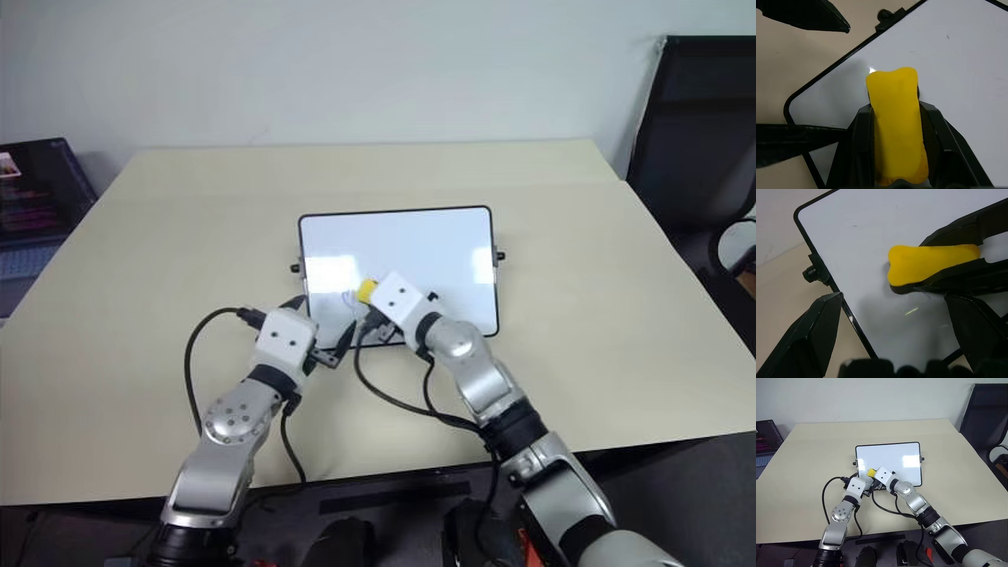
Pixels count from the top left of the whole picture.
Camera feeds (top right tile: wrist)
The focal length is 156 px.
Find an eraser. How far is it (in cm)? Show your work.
Position in the image: (895, 118)
Edge pixels: (891, 71), (902, 179)
Size in pixels = √((902 - 891)² + (179 - 71)²) = 109 px
Real size ≈ 6.3 cm
Depth = focal length × real size / size in pixels = 156 × 6.3 / 109 = 9.0 cm
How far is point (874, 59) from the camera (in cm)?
12.5
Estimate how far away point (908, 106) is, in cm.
9.0
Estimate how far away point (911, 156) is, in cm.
8.1
